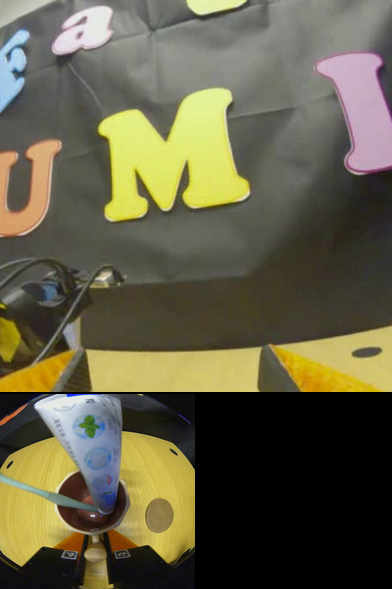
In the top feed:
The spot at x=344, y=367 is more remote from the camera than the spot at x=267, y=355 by 32.2 centimeters.
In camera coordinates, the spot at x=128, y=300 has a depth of 76.4 centimeters.
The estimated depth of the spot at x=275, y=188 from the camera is 70.7 centimeters.
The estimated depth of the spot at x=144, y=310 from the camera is 75.2 centimeters.
